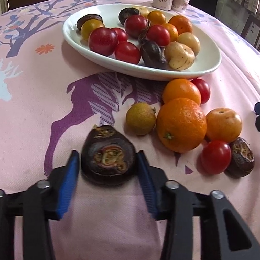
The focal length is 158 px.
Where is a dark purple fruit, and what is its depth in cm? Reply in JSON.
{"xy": [108, 155], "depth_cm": 11.0}
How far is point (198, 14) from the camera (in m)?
0.403
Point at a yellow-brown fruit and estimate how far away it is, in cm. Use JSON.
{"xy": [140, 118], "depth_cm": 12.9}
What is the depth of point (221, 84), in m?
0.190
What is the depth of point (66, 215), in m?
0.098
